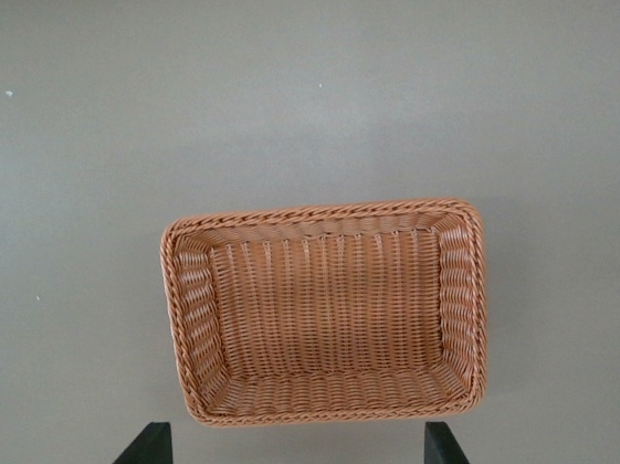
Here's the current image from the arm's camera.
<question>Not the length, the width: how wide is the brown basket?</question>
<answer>About 0.237 m.</answer>
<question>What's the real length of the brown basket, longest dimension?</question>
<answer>About 0.337 m.</answer>
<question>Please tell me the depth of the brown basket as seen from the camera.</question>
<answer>About 0.521 m.</answer>
